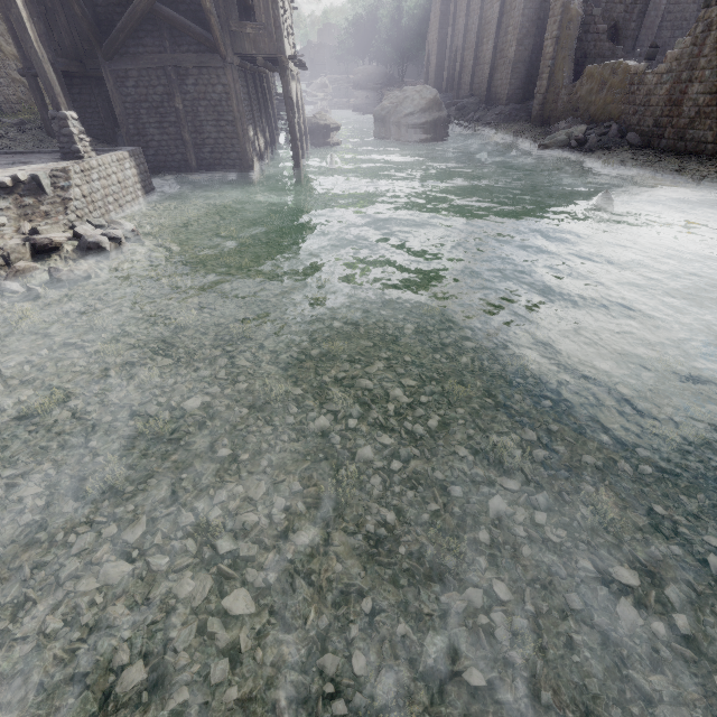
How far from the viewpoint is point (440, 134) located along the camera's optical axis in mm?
30312

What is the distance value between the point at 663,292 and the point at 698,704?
7.95 metres

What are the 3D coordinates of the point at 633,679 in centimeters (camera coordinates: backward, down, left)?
(-277, 248, -212)

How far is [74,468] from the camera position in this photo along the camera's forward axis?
4.14 metres

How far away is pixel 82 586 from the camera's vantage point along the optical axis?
10.4 feet

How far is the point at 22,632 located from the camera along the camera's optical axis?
9.53ft

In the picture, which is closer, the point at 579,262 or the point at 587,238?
the point at 579,262

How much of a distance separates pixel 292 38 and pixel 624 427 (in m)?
24.2

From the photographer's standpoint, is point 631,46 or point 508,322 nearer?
point 508,322

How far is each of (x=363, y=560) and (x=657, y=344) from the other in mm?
6431

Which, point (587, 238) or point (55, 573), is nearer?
point (55, 573)

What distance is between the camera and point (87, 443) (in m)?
4.42

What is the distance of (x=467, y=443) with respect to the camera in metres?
4.63

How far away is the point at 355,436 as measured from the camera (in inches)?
184

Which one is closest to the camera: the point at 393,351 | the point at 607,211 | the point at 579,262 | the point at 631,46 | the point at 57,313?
the point at 393,351

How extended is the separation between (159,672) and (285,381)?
3.49 meters

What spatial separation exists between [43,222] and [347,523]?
35.6 ft

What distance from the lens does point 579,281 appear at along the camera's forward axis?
8570mm

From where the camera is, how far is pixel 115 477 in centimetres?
407

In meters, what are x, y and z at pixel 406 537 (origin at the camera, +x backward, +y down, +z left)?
(-3.61, 1.80, -0.48)

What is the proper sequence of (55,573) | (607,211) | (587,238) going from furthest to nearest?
(607,211) → (587,238) → (55,573)

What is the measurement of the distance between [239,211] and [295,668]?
1341cm

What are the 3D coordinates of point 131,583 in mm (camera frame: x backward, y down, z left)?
(-3225, 2020, 2041)
